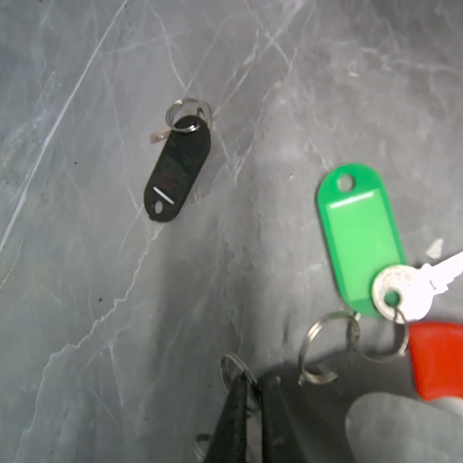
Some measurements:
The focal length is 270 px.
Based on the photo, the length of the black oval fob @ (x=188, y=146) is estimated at 4.9 centimetres.
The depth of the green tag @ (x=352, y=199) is 9.1 centimetres.
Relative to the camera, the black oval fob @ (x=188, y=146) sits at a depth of 12.0 centimetres.
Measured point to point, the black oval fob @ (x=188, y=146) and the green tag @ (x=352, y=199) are 7.4 centimetres apart.
